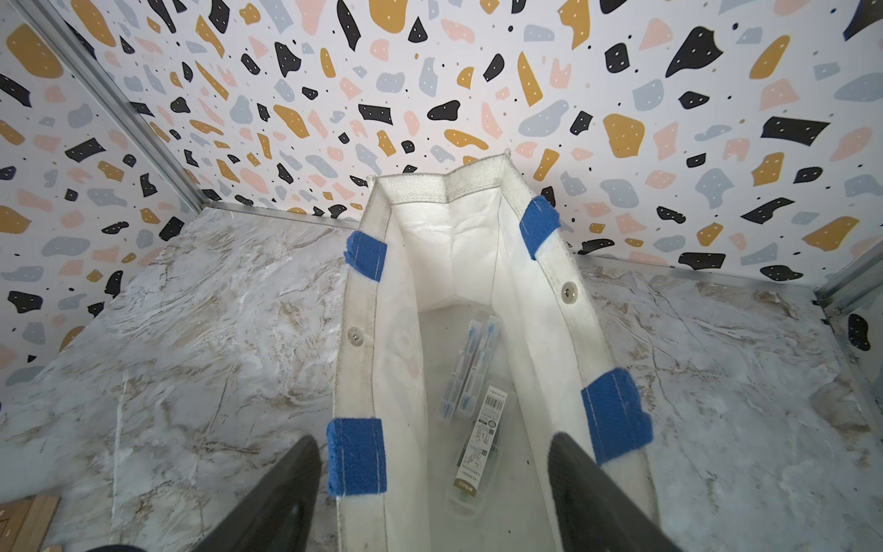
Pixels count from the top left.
How far sideways must you move the gripper to be aligned with the canvas bag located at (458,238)?
(1) 2.4 centimeters right
(2) 2.4 centimeters left
1
How far should I advance the hand so its fingertips are level with the canvas bag?
(1) 13.4 centimeters
(2) 27.0 centimeters
2
